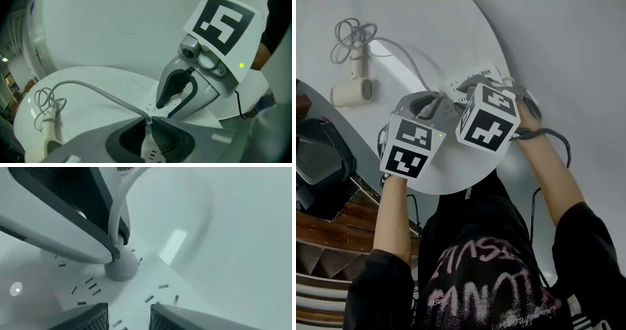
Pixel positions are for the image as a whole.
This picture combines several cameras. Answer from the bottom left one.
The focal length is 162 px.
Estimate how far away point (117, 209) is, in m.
0.116
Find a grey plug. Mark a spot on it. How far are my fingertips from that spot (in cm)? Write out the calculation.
Where the fingertips would meet: pixel (121, 302), depth ≈ 10.7 cm
Grey plug: pixel (120, 266), depth ≈ 12.1 cm
Ahead = object depth − fingertip depth = 12.1 − 10.7 = 1.4 cm
Right of the fingertips ≈ -0.1 cm
Down from the fingertips ≈ -2.2 cm
Straight-line distance = √(ahead² + right² + down²) = √(1.4² + (-0.1)² + (-2.2)²) = 2.6 cm
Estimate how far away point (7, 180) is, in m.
0.080
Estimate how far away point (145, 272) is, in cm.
13.1
